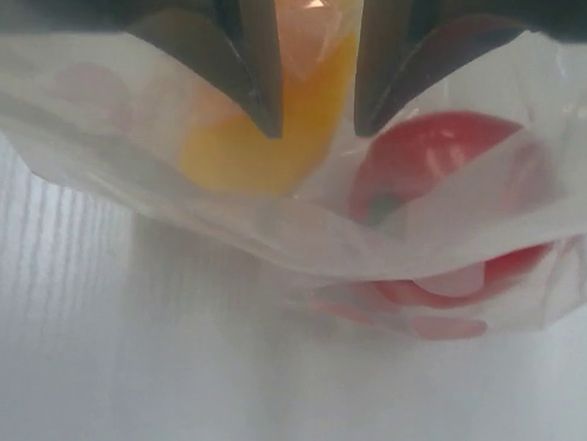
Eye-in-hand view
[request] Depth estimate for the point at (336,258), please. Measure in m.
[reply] The depth of the point at (336,258) is 0.202 m.
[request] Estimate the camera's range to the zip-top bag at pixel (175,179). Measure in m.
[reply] The scene depth at the zip-top bag at pixel (175,179) is 0.204 m.
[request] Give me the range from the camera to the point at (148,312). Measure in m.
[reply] Relative to the camera, the point at (148,312) sits at a depth of 0.195 m.
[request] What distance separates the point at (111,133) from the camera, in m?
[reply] The camera is separated from the point at (111,133) by 0.207 m.
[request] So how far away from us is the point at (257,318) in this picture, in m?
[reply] In this image, the depth of the point at (257,318) is roughly 0.204 m.
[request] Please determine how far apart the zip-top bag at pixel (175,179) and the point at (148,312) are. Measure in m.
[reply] distance from the zip-top bag at pixel (175,179) to the point at (148,312) is roughly 0.056 m
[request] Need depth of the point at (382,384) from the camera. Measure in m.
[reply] From the viewpoint of this photo, the point at (382,384) is 0.210 m away.
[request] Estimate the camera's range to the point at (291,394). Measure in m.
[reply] The distance from the camera to the point at (291,394) is 0.202 m.
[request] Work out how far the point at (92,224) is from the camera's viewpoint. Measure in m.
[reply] Measured from the camera, the point at (92,224) is 0.197 m away.
